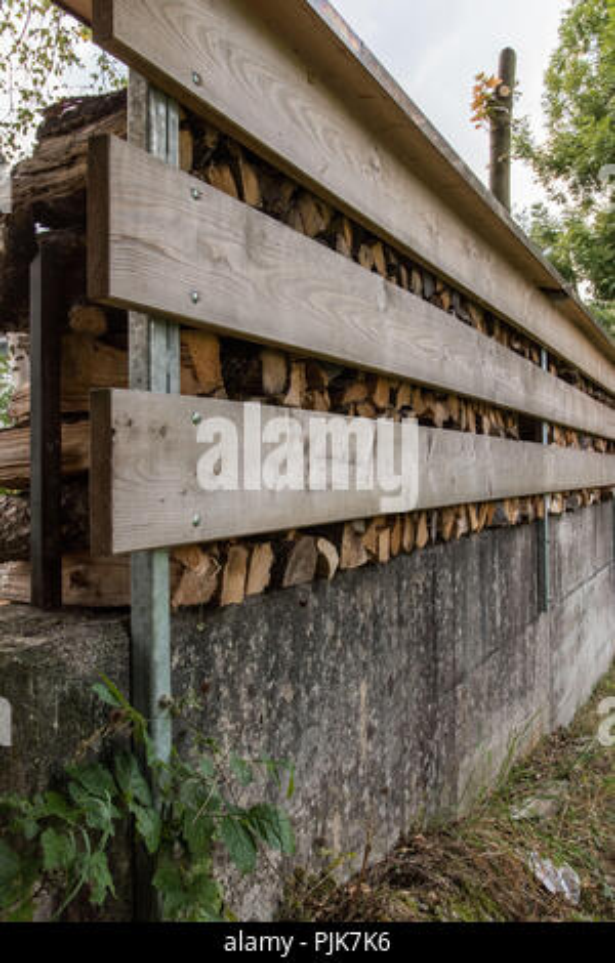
(1) What's the 3D distance the firewood log located at (206, 359) to the split log located at (234, 576)?
A: 0.7 m
B: 0.1 m
C: 0.3 m
Solution: C
(2) Identify whichever of the split log located at (234, 576) and the nettle leaf located at (238, 843) lies farther from the camera.
A: the nettle leaf
B: the split log
Solution: B
(3) Would the vertical support post located at (154, 375) make it through a 0.14 m-wide passage?
A: Yes
B: No
Solution: A
